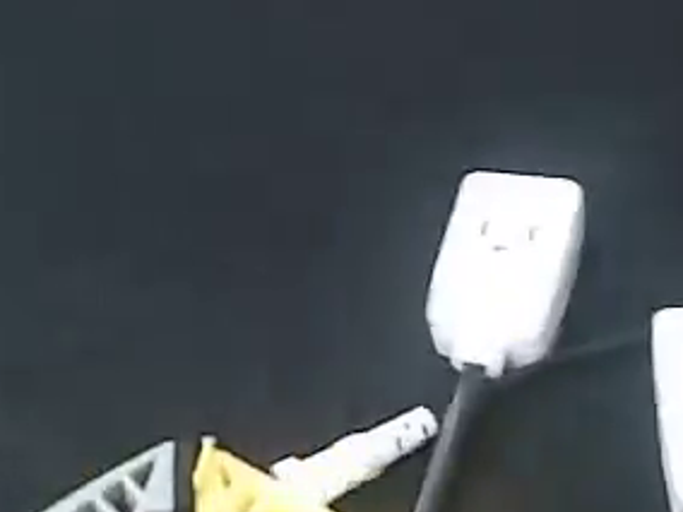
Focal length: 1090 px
**Is the loose plug at (354,445) nearer than 10 cm to the camera or not?**
no

**Find the distance between the loose plug at (354,445) and the surface at (301,378). (Unit: centimeters)**
3.4 cm

**Out of the surface at (566,97) and the surface at (371,441), which is closer in?**
the surface at (371,441)

**How far from the surface at (525,186) is the surface at (575,424) (centimeters)?**
6.1 cm

**How far apart, point to point, are the surface at (70,265) and the surface at (371,441) (centimeters)?**
11.5 cm

